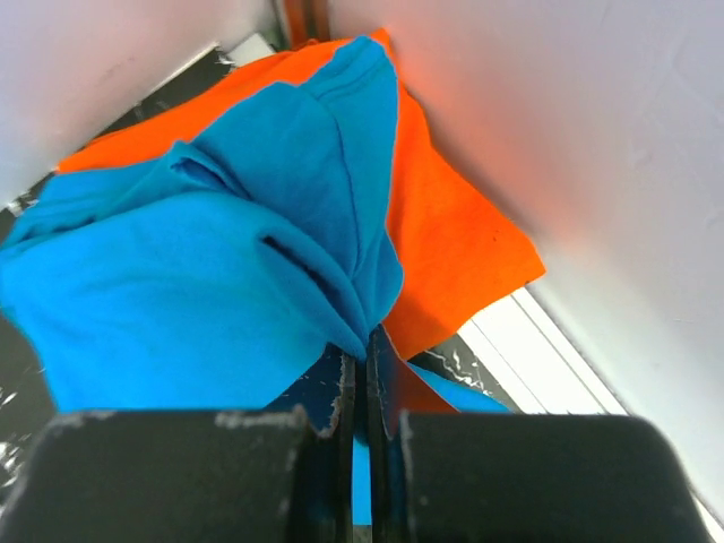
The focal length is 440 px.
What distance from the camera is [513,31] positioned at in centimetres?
14.5

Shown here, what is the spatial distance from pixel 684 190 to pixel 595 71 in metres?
0.044

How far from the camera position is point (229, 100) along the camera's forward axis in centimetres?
25.1

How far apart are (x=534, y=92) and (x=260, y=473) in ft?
0.532

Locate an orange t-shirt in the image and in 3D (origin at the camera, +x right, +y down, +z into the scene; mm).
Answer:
(453, 232), at (48, -24, 247)

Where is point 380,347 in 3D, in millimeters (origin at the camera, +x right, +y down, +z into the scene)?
(4, 19, 119)

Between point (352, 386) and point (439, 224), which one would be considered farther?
point (439, 224)

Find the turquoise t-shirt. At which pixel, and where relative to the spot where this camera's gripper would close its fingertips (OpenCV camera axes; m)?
[192,283], offset (-0.069, -0.016, 0.031)

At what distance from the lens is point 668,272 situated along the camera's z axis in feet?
0.521

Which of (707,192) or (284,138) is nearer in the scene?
(707,192)

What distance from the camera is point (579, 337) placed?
0.262 metres

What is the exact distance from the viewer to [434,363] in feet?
0.896

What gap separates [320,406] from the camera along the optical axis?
3.17 inches

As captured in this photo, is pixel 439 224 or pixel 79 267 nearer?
pixel 79 267

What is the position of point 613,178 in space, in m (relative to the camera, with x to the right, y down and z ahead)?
(0.085, -0.034, 0.151)

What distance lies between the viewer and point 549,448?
32 mm

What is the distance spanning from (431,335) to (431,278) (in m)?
0.031

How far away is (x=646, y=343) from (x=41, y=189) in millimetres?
340

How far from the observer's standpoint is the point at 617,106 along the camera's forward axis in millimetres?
130
